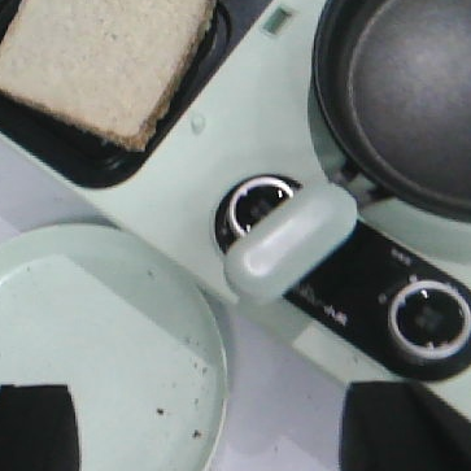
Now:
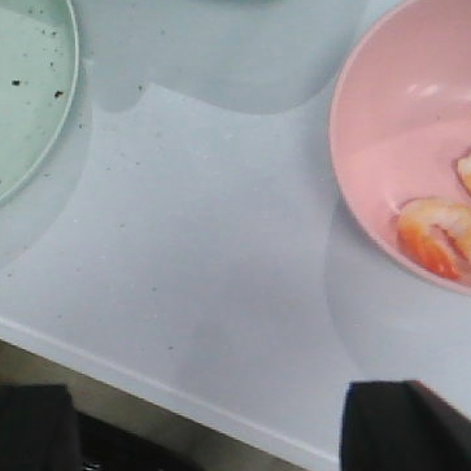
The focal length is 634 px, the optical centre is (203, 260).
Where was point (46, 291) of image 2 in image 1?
out of view
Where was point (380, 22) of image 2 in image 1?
out of view
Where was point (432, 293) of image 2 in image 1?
out of view
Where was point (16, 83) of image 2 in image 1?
[160, 412]
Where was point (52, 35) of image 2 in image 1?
[202, 371]
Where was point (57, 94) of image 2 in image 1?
[196, 433]
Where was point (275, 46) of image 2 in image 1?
hidden
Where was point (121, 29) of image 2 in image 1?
[269, 378]
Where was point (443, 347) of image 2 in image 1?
out of view
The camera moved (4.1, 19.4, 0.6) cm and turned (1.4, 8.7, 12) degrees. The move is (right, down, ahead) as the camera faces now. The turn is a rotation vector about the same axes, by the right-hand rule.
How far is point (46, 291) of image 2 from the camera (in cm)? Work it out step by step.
Match in image 1: out of view, so can't triangulate
Depth by eye ≈ 31.4 cm
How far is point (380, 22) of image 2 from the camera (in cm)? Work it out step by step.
Match in image 1: out of view, so can't triangulate
Depth by eye ≈ 26.2 cm
